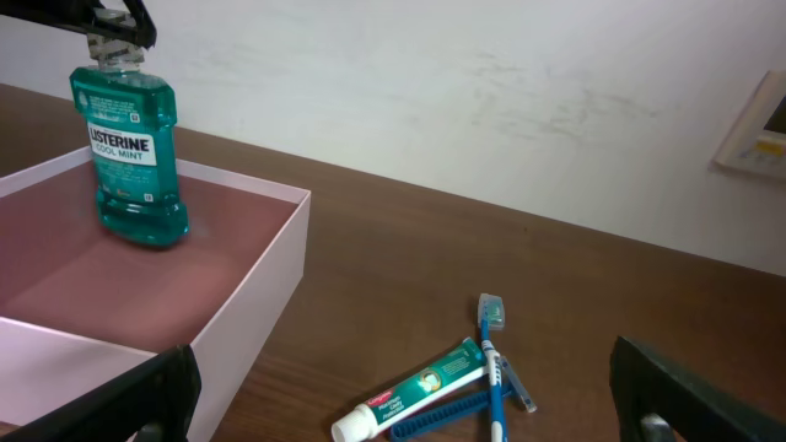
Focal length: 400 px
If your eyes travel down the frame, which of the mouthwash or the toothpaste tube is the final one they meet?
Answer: The toothpaste tube.
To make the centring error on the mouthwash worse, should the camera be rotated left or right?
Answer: Right.
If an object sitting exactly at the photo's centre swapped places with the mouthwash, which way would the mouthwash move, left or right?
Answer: Right.
